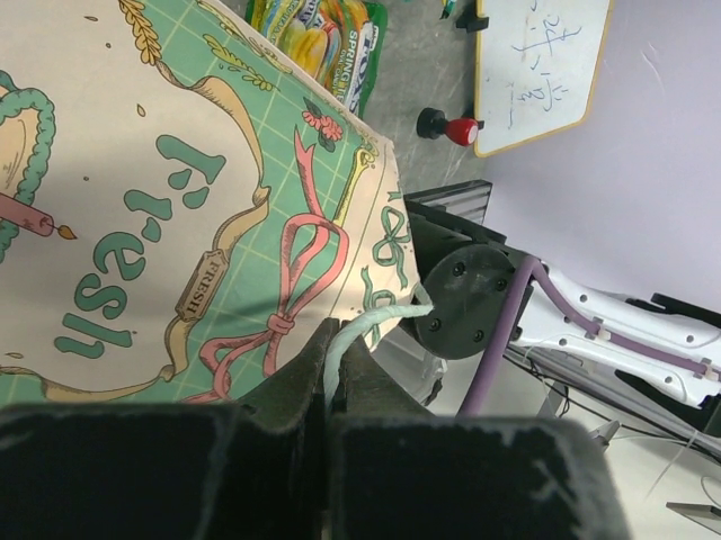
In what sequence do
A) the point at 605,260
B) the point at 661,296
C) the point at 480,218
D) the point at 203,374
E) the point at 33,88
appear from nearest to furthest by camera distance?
the point at 33,88
the point at 203,374
the point at 661,296
the point at 605,260
the point at 480,218

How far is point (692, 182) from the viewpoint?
0.676 meters

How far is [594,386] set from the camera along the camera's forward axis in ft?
2.727

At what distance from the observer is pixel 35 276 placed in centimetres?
13.4

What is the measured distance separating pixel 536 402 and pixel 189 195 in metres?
0.920

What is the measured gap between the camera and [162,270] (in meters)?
0.146

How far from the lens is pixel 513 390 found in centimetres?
93.7

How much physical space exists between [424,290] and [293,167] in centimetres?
7.5

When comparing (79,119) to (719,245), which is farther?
(719,245)

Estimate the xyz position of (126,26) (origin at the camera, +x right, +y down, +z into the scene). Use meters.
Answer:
(-0.072, -0.077, 0.135)

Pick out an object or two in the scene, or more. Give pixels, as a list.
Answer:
- white string handle (389, 315)

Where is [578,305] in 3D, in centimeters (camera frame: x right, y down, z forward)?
(15.1, 2.2, 30.1)

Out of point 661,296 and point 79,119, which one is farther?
point 661,296

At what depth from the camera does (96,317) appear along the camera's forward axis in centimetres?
14.0

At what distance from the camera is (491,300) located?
0.213 metres

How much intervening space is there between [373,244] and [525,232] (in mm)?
764

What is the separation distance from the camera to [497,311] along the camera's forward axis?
215 mm

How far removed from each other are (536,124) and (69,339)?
29.15 inches
